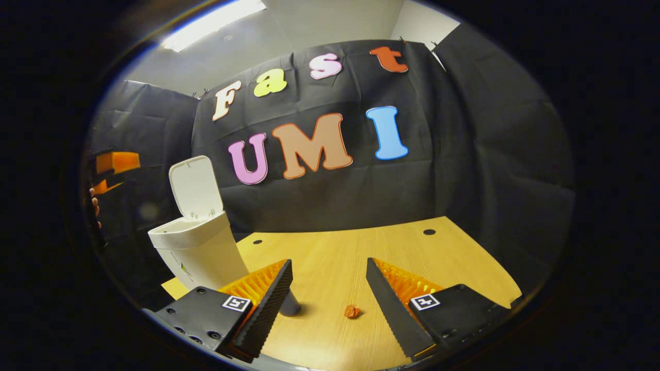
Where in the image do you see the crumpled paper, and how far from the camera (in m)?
[351,311], 0.296 m

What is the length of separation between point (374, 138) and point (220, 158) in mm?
991

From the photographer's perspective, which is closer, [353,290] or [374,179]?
[353,290]

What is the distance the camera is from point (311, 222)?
0.916 m

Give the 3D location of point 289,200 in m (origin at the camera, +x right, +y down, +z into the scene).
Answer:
(-0.186, -0.007, 0.917)

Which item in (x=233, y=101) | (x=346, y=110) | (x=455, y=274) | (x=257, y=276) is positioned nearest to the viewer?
(x=257, y=276)

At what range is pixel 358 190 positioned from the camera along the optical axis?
820 millimetres

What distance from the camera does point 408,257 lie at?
0.476 meters

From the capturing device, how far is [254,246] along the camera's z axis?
0.781 m

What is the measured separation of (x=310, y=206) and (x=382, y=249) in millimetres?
465

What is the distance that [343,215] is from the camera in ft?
2.834

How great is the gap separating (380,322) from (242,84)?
1576 mm

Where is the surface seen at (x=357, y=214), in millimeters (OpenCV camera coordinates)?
(169, 70, 845)

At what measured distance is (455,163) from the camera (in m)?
0.676

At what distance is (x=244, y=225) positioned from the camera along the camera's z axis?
1042 millimetres

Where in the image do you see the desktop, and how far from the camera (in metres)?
(330, 247), 0.671 metres

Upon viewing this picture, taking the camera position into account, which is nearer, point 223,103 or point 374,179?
point 374,179

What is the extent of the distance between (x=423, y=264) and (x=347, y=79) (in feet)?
3.469

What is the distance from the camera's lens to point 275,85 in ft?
2.645
